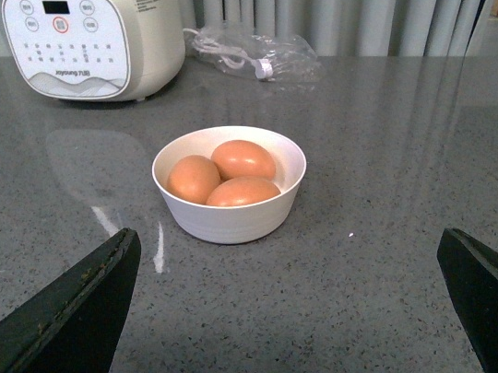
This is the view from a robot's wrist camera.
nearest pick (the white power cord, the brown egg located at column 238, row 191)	The brown egg.
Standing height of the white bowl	47 millimetres.
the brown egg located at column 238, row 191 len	48 millimetres.
